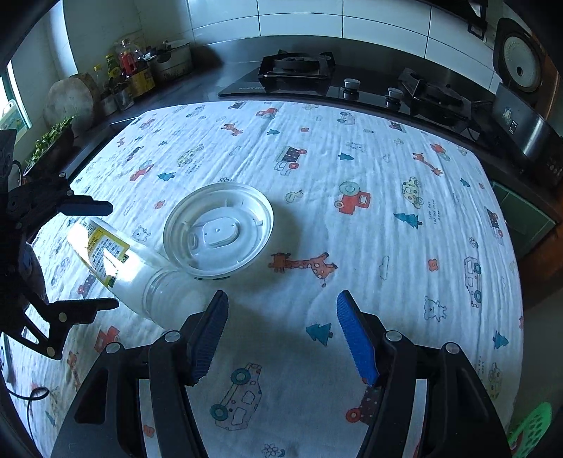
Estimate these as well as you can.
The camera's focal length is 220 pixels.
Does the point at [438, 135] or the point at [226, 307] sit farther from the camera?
The point at [438, 135].

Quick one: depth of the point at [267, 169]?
23.2 centimeters.

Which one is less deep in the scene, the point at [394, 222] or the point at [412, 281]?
The point at [412, 281].

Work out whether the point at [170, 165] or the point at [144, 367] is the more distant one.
The point at [170, 165].

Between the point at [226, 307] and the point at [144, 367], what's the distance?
5.9 centimeters.

